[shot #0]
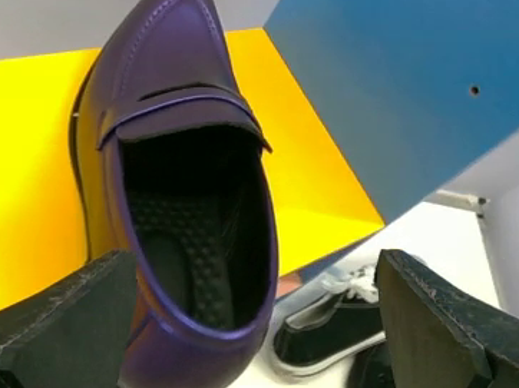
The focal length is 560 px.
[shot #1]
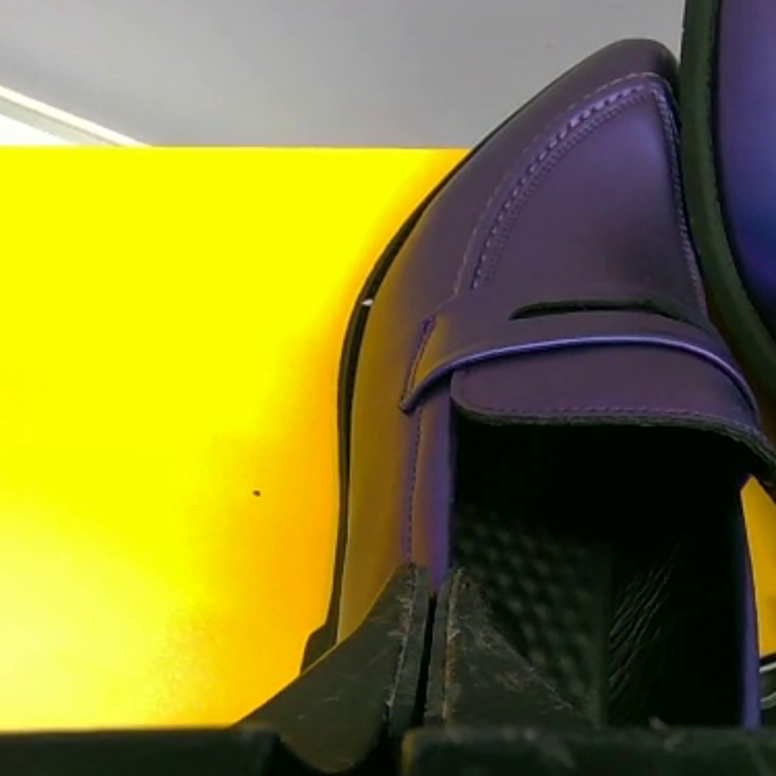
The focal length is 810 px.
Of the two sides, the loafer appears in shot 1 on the right.
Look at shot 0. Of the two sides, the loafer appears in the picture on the left.
